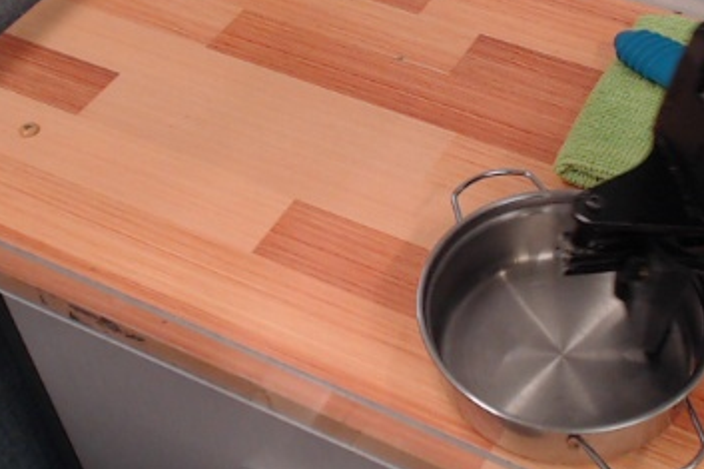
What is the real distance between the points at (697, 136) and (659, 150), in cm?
2.1
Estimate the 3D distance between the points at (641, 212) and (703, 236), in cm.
3.4
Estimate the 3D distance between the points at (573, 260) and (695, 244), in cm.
4.1
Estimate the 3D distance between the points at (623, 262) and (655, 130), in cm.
4.4
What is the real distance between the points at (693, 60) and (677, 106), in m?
0.018
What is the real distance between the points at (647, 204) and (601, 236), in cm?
2.0
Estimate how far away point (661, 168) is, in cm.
38.2
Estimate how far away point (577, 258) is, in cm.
37.8
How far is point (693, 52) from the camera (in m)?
0.367
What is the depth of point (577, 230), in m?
0.374
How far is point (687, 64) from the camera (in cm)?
37.2
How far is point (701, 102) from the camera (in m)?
0.364
